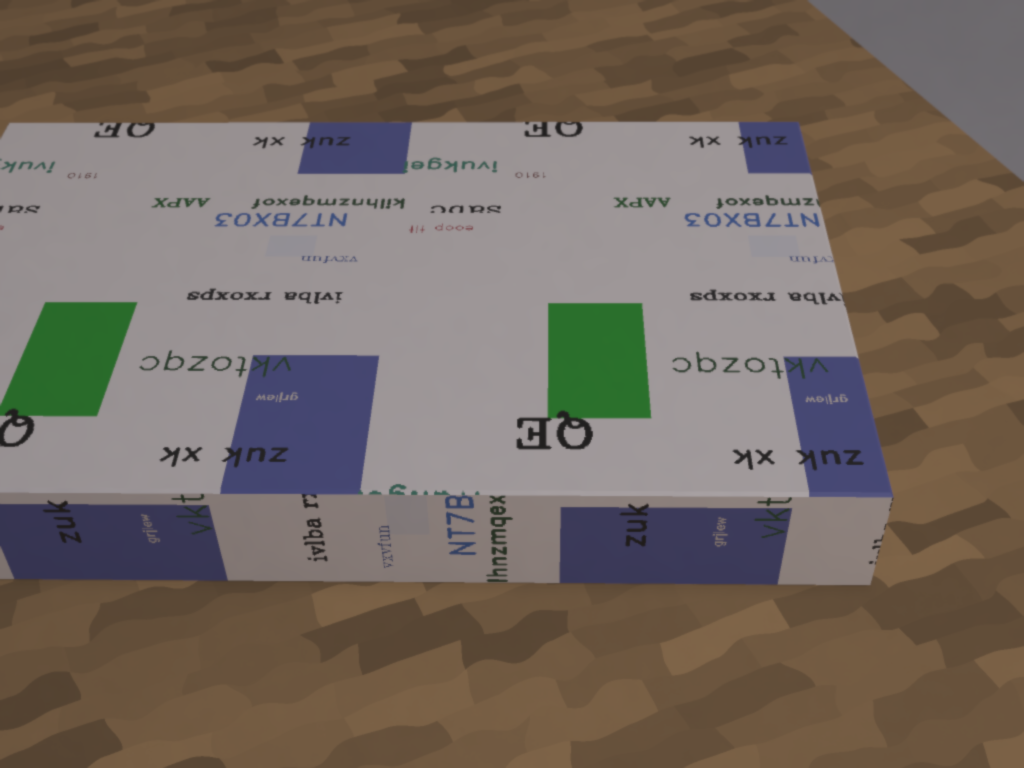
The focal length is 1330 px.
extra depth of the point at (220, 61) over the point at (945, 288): 4.2 in.
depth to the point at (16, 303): 13.9 in.
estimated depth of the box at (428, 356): 13.2 in.
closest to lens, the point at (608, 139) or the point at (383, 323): The point at (383, 323).
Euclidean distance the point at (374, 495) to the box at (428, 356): 1.9 in.
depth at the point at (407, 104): 19.1 in.
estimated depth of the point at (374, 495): 11.9 in.
